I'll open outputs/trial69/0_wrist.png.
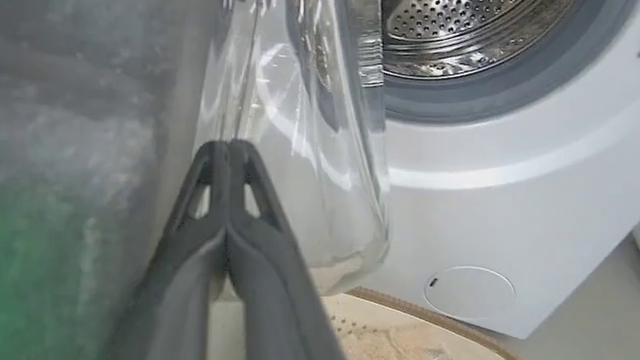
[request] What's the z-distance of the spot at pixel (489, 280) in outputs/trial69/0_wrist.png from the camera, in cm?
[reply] 70.6 centimetres.
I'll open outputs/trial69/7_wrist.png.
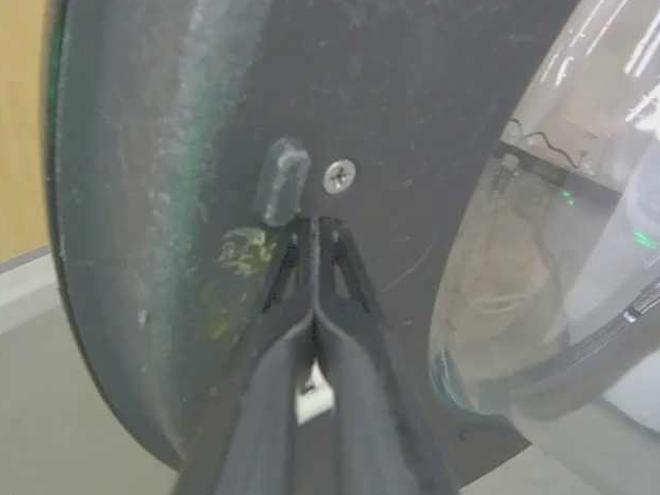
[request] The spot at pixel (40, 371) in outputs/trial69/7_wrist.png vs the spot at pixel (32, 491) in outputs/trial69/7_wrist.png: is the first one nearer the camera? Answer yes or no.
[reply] No.
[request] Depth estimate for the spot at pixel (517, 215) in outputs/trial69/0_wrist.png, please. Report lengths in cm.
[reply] 63.0 centimetres.
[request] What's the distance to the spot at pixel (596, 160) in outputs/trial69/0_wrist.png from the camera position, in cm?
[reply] 57.0 centimetres.
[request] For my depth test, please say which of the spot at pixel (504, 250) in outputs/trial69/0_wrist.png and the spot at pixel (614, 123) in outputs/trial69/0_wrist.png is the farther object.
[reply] The spot at pixel (504, 250) in outputs/trial69/0_wrist.png.
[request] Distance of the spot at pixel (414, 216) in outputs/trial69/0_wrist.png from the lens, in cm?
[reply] 65.2 centimetres.
